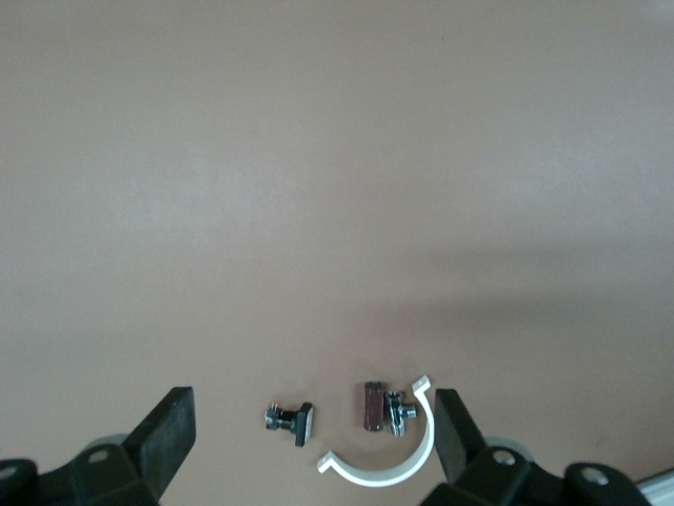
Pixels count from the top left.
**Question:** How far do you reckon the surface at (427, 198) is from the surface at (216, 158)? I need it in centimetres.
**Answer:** 29.0 cm

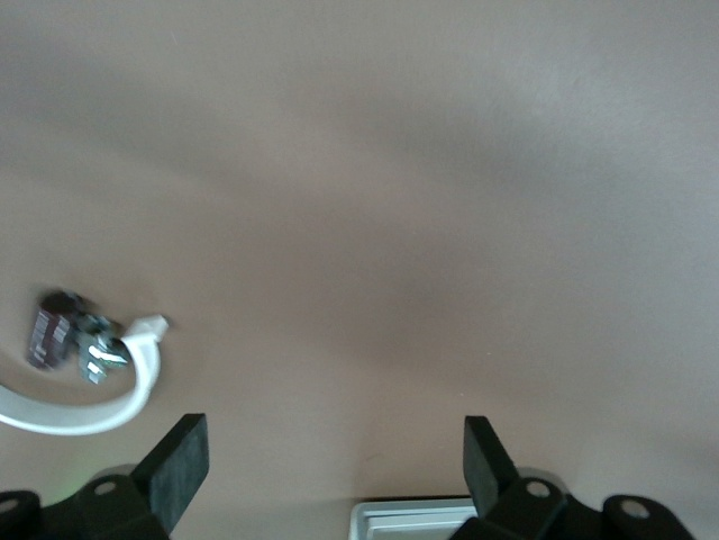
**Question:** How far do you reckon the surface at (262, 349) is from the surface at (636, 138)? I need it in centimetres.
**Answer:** 33.8 cm

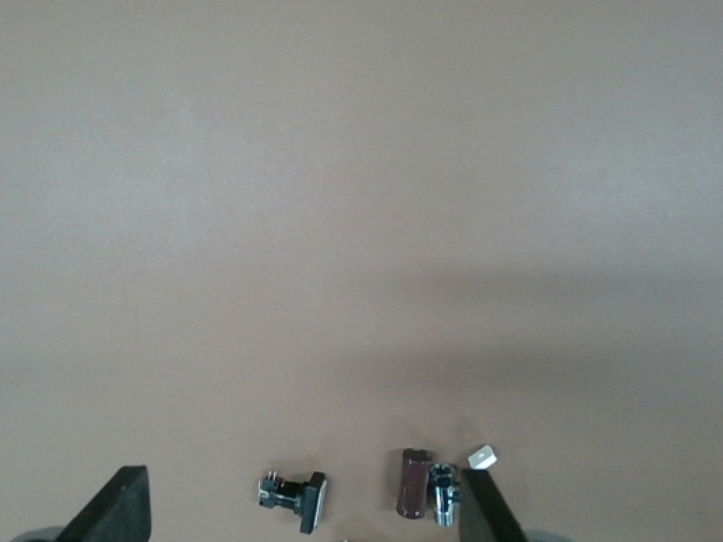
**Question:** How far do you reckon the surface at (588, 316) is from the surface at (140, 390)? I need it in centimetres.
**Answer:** 44.5 cm

